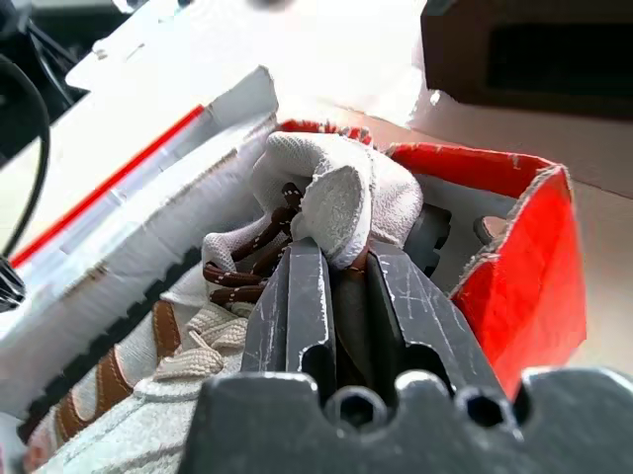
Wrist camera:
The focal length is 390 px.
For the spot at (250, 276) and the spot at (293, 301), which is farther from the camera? spot at (250, 276)
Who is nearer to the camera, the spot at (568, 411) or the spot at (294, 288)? spot at (568, 411)
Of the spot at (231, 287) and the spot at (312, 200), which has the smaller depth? spot at (312, 200)
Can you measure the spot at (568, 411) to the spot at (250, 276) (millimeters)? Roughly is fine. 94
